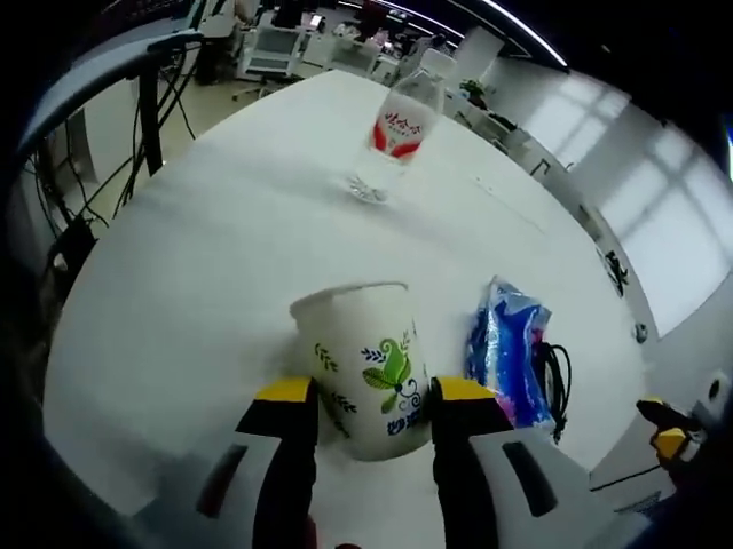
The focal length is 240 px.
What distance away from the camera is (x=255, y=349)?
0.457ft

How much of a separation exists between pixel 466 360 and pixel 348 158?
0.28 m

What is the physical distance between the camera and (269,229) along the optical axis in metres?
0.19

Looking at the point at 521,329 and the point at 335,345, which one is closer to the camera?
the point at 335,345

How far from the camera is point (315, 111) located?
1.196 ft

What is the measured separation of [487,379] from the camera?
170 millimetres

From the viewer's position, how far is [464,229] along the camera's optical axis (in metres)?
0.32

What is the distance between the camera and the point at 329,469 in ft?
0.37

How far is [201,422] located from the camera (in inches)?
3.83

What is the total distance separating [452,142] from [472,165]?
0.11m

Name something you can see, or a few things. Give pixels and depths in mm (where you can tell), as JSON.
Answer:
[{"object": "clear water bottle", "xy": [396, 137]}, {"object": "blue plastic packet", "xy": [509, 348], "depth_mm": 190}, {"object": "black coiled cable", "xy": [554, 378]}, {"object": "white paper cup", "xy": [364, 366], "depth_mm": 92}]

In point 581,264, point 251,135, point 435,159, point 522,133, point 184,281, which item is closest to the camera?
point 184,281

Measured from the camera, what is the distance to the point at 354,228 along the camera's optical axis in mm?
234

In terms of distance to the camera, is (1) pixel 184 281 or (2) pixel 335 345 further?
(1) pixel 184 281

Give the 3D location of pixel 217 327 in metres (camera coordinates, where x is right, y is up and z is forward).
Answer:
(-0.105, -0.037, 0.135)

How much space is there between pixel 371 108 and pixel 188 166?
0.45 metres

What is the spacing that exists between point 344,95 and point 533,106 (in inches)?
191.20

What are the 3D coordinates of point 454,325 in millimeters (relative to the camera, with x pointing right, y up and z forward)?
(75, -49, 217)
